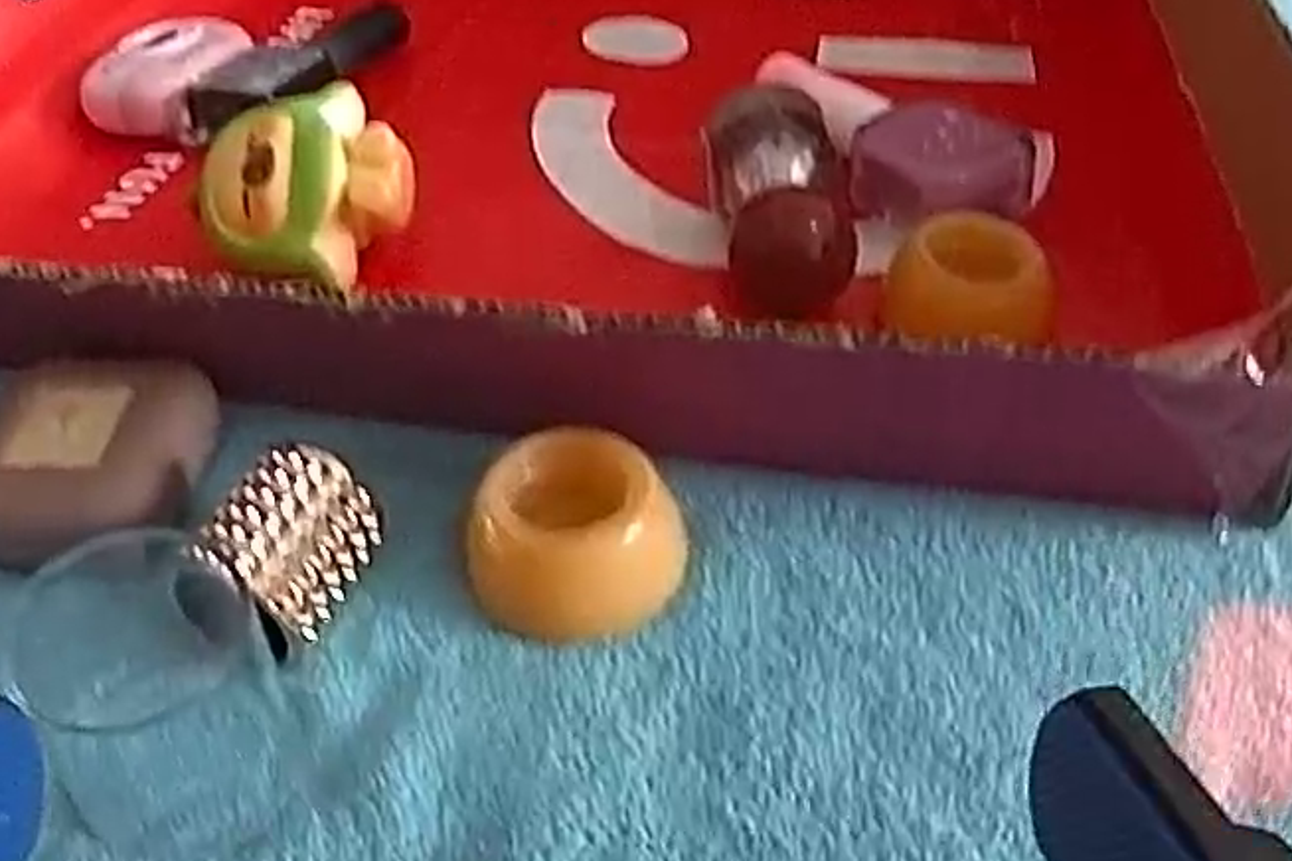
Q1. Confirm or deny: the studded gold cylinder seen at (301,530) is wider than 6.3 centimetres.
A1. No.

